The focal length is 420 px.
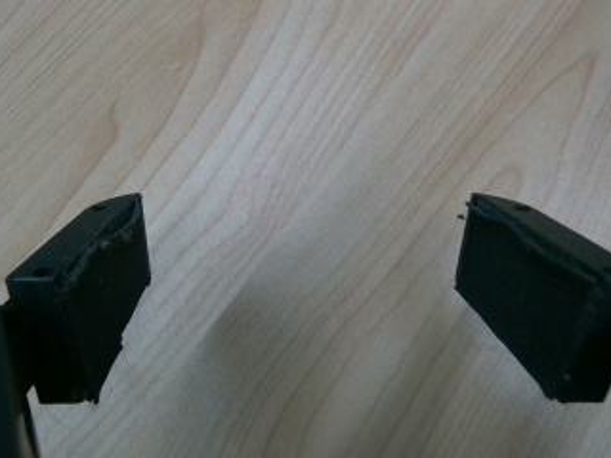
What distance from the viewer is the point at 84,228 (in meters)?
0.079

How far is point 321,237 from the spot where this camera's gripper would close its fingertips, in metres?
0.013

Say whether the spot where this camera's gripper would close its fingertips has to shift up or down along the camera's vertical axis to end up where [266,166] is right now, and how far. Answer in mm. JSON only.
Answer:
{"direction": "up", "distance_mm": 22}

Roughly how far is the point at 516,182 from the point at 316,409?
0.086 meters

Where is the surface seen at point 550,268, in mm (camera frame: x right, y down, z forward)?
(42, 7, 75)

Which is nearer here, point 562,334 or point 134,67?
point 562,334

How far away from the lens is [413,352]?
110mm

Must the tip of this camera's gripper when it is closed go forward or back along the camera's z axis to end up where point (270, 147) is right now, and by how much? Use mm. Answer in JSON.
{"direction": "forward", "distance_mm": 26}

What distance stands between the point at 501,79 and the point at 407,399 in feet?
0.342

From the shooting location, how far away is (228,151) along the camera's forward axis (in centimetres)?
13.9

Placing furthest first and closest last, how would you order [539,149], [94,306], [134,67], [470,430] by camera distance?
1. [134,67]
2. [539,149]
3. [470,430]
4. [94,306]

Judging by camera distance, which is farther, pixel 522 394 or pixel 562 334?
pixel 522 394

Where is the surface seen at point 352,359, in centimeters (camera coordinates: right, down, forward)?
(1.2, 3.5, 11.1)

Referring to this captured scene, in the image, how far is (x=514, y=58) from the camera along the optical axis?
0.141 metres

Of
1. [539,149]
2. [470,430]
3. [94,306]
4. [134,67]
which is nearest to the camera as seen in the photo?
[94,306]

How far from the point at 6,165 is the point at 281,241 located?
111 millimetres

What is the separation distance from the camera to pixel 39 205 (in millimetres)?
139

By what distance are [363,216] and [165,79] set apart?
93 millimetres

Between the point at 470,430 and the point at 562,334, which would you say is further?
the point at 470,430

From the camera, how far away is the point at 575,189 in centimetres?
12.2

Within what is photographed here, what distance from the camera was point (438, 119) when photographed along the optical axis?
0.444ft

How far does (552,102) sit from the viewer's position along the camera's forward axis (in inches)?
5.25

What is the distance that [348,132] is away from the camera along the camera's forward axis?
137 mm

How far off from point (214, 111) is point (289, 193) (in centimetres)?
4.4

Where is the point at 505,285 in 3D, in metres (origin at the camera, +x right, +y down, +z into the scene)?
(0.040, 0.011, 0.086)

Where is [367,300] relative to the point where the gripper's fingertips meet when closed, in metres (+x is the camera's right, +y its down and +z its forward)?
(0.015, 0.018, 0.004)

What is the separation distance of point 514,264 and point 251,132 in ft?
0.301
